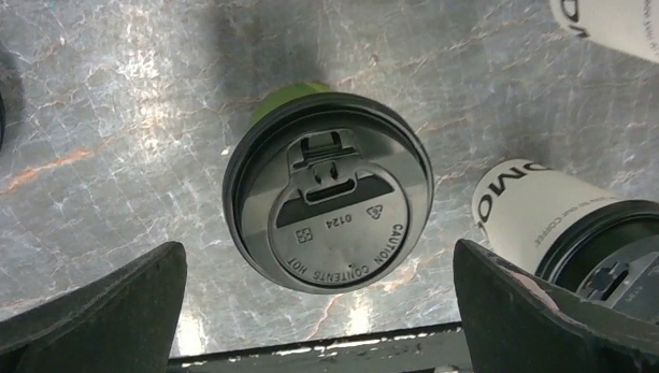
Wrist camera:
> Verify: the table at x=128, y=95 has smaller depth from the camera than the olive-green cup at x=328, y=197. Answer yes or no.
No
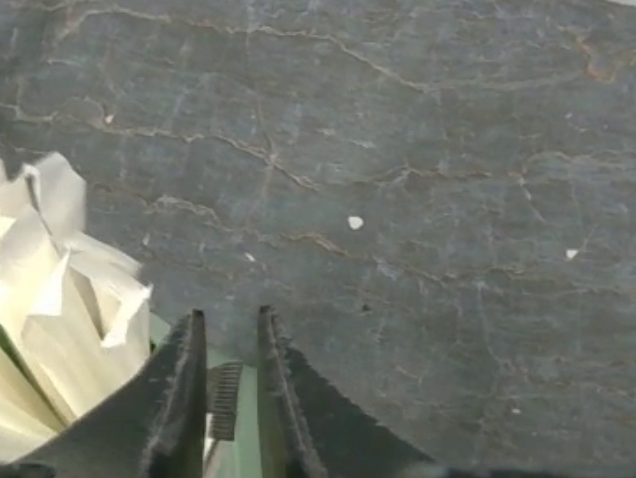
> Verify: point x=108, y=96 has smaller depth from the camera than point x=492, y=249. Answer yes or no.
No
